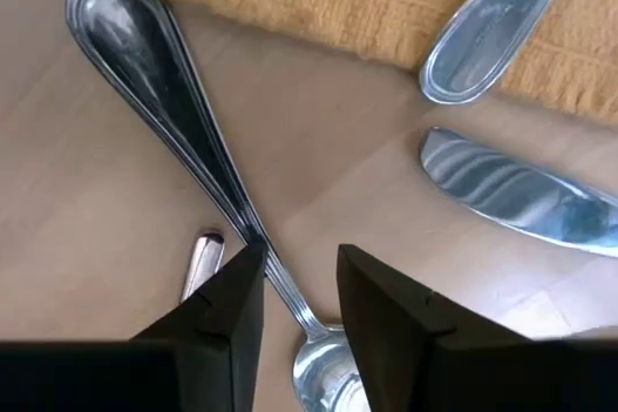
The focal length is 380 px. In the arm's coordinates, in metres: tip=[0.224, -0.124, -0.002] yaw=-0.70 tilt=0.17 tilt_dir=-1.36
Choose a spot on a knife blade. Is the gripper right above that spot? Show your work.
Knife blade: at (521, 195)
Going straight down, the gripper lands at: (289, 246)
Gap right in the image ≈ 0.069 m
Gap up in the image ≈ 0.015 m
Image right, in the arm's axes = (cos(yaw), sin(yaw)) = (cos(-0.70), sin(-0.70)) = (0.765, -0.644)
Image up, in the arm's axes = (-sin(yaw), cos(yaw)) = (0.644, 0.765)
Move = gap right · image right + gap up · image up = 0.069 · (0.765, -0.644) + 0.015 · (0.644, 0.765) = (0.062, -0.033) m
Target = tip + move = (0.224, -0.124) + (0.062, -0.033) = (0.286, -0.157) m
Distance to move = √(0.062² + (-0.033)²) = 0.070 m
Lined up (within 0.02 m)? 0.070 ≥ 0.02, so no
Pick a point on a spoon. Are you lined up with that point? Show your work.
Spoon: at (162, 95)
Going straight down, the gripper lands at: (289, 246)
Gap right in the image ≈ -0.033 m
Gap up in the image ≈ 0.047 m
Image right, in the arm's axes = (cos(yaw), sin(yaw)) = (cos(-0.70), sin(-0.70)) = (0.765, -0.644)
Image up, in the arm's axes = (-sin(yaw), cos(yaw)) = (0.644, 0.765)
Move = gap right · image right + gap up · image up = -0.033 · (0.765, -0.644) + 0.047 · (0.644, 0.765) = (0.005, 0.057) m
Target = tip + move = (0.224, -0.124) + (0.005, 0.057) = (0.229, -0.067) m
Distance to move = √(0.005² + 0.057²) = 0.057 m
Lined up (within 0.02 m)? 0.057 ≥ 0.02, so no
